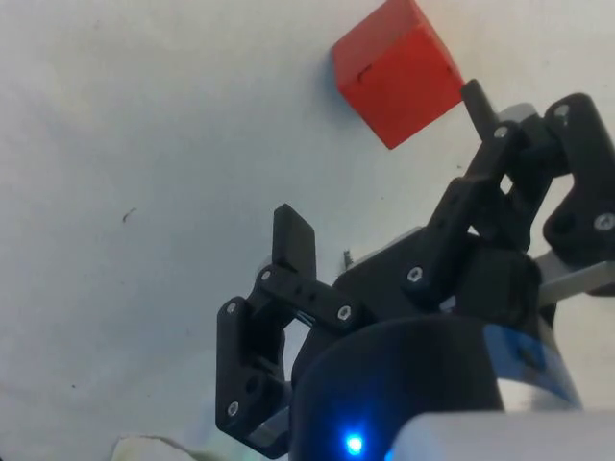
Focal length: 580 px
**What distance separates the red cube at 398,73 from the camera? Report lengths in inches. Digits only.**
11.3

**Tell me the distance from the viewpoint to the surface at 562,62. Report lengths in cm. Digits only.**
33.9

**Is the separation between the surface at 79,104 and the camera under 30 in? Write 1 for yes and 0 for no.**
1

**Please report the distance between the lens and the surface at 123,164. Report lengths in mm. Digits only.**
378

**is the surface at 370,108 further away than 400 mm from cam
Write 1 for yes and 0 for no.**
0

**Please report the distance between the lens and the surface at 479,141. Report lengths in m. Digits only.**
0.372

